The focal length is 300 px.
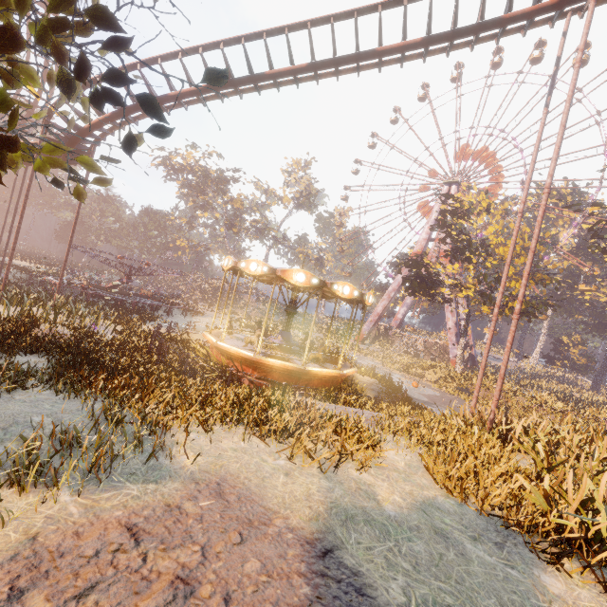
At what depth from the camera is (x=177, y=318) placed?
89.9ft

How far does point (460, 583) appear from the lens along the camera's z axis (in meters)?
3.32

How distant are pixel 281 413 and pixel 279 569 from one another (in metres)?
3.61

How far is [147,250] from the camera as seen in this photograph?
262 feet

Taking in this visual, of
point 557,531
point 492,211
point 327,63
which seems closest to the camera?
point 557,531

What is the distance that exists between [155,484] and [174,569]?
1.21m

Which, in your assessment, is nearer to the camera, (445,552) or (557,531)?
(445,552)

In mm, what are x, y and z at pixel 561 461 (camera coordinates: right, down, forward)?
(5455, 3345, 6430)

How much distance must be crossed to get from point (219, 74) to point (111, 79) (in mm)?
794

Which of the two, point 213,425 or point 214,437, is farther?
point 213,425

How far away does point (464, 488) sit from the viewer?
5086 mm

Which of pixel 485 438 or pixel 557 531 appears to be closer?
pixel 557 531

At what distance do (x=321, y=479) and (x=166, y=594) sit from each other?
2.63m

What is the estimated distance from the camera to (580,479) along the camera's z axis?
670 cm

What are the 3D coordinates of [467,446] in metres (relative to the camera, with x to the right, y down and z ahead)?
(3.87, 3.38, 7.18)

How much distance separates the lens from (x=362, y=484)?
4.83 metres

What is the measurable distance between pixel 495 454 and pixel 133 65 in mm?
18860

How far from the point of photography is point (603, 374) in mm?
48375

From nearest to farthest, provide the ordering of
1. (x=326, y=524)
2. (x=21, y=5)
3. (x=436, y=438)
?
1. (x=21, y=5)
2. (x=326, y=524)
3. (x=436, y=438)

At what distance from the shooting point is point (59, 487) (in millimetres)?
3096

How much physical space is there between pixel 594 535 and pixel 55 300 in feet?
70.9

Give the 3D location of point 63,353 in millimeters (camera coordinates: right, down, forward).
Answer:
(-7328, 1518, 9250)

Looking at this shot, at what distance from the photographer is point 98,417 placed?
4484mm
